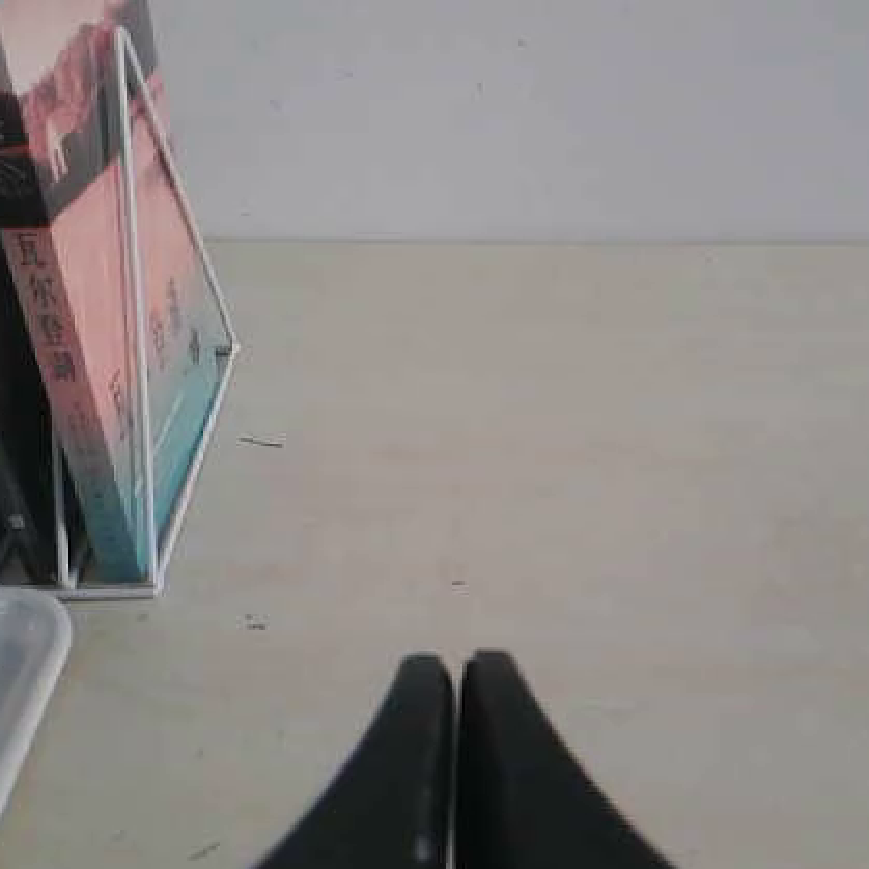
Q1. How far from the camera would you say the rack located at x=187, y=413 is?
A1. 18.6 inches

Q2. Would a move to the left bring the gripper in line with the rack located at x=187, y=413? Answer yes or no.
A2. yes

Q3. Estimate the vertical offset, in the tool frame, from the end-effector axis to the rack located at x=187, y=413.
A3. down 3.0 inches

